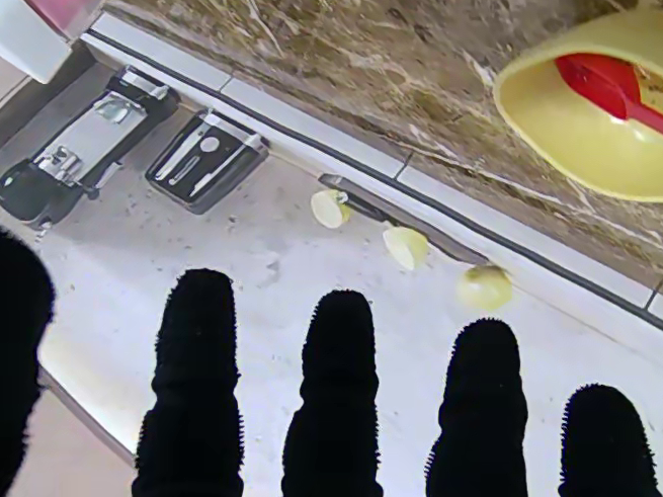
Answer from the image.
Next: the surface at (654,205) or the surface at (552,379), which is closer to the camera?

The surface at (654,205).

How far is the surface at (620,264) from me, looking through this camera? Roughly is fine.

Approx. 0.45 m.

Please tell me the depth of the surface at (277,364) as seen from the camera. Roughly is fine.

Approx. 0.46 m.

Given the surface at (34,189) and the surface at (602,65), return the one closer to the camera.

The surface at (602,65).

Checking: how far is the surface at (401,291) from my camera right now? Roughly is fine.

Approx. 0.47 m.

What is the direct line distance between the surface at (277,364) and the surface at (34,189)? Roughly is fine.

Approx. 0.36 m.

